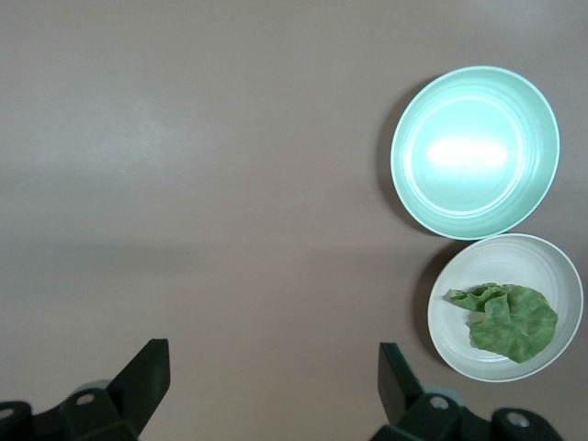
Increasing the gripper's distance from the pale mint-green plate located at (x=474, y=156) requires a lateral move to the left.
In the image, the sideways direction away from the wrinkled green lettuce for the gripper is left.
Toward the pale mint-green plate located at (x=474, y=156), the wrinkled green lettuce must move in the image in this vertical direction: up.
